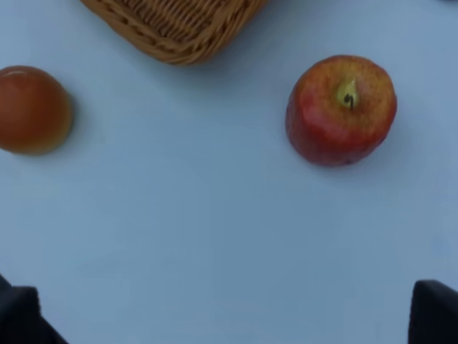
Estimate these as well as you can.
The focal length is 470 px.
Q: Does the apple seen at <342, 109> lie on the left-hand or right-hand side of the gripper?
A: I'd say right.
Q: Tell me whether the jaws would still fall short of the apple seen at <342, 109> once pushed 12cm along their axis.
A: Yes.
